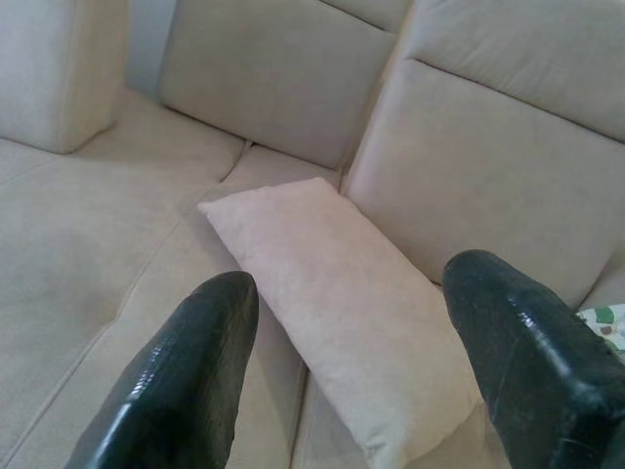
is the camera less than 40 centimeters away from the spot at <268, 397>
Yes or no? no
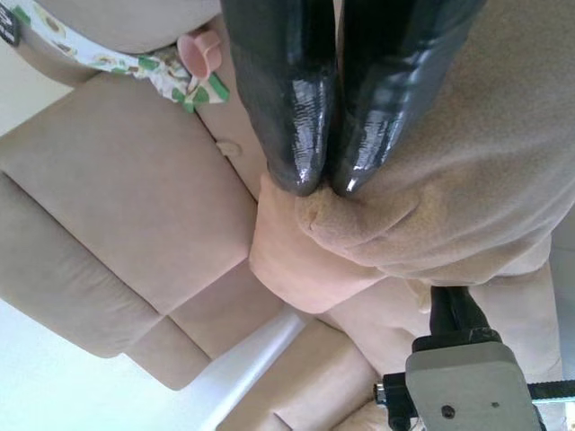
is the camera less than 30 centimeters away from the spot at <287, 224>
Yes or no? no
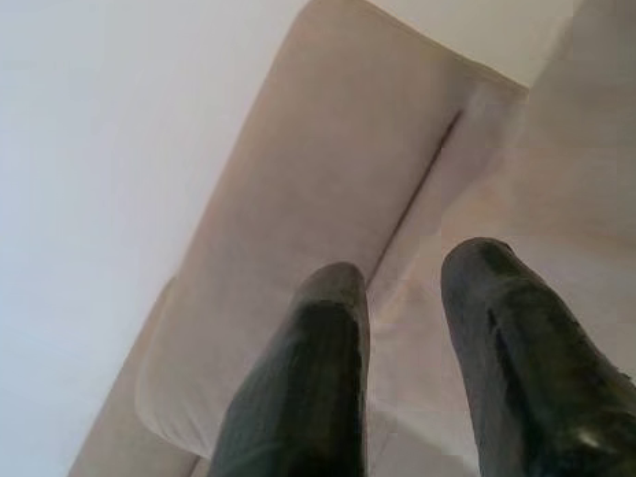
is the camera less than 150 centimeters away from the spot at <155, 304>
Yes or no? yes
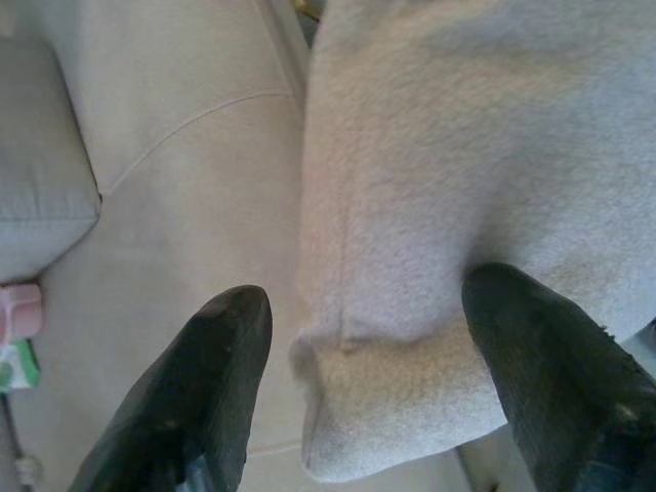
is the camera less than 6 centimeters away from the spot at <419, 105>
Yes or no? no
